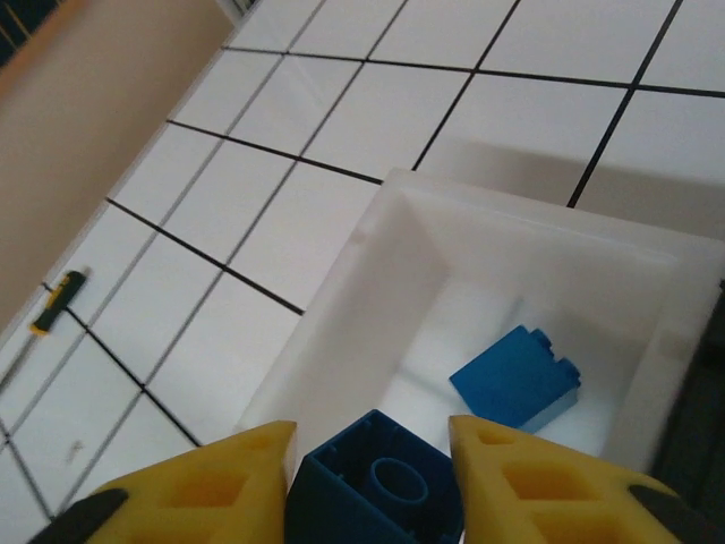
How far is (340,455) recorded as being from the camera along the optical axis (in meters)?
0.094

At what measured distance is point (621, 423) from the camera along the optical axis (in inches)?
4.67

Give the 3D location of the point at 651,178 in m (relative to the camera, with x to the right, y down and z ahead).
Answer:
(0.145, -0.049, 0.222)

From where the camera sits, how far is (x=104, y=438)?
0.305 meters

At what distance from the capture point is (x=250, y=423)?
6.58 inches

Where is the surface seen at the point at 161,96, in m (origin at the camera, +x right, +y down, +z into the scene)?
(-0.232, -0.208, 0.513)

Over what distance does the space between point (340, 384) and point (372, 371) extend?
0.074 ft

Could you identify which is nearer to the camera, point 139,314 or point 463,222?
point 463,222

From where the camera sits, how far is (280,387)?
171mm

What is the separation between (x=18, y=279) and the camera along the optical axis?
457 mm

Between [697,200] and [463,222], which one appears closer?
[463,222]

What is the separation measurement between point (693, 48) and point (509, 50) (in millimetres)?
104

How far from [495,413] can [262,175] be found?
260mm

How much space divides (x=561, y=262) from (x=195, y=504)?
141 millimetres

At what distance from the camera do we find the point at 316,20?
41.9 centimetres

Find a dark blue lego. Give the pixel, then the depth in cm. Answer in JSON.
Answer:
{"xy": [380, 485], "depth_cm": 8.6}

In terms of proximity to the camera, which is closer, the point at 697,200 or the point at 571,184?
the point at 697,200

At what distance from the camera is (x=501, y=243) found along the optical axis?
0.577 ft
